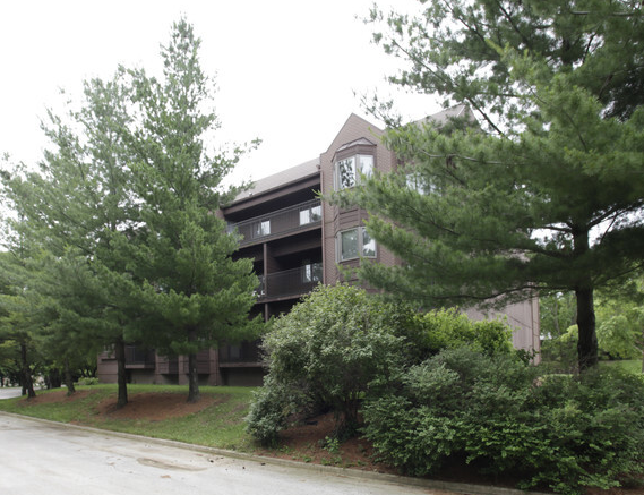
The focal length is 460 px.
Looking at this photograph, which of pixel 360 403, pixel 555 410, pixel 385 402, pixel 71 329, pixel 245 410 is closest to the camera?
pixel 555 410

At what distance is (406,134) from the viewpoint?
7743mm

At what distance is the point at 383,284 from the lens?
940 centimetres

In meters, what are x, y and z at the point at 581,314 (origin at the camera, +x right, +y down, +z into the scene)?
(5.22, 1.35, 9.33)

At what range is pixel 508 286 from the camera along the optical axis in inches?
334

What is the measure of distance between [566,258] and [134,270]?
44.0 feet

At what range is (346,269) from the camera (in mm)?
10280

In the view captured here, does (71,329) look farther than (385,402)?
Yes

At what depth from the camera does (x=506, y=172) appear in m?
6.90

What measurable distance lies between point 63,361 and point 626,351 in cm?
3623

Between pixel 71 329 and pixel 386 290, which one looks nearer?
pixel 386 290

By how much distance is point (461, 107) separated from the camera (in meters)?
11.1

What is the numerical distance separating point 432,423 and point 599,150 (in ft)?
15.4

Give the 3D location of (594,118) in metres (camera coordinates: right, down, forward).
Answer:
(3.55, -1.68, 6.10)

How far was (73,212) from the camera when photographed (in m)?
17.4

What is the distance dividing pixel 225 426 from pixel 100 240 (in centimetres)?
960

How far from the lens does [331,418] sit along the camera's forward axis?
11931 mm

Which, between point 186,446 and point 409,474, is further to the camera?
point 186,446

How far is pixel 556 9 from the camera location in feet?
23.7

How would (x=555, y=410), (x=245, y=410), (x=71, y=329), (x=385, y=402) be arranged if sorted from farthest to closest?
(x=71, y=329)
(x=245, y=410)
(x=385, y=402)
(x=555, y=410)

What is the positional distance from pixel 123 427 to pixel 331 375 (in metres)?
9.47

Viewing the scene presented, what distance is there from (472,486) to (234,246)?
12.0 m

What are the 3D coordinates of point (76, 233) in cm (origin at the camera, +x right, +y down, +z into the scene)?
(-933, -51, 1765)
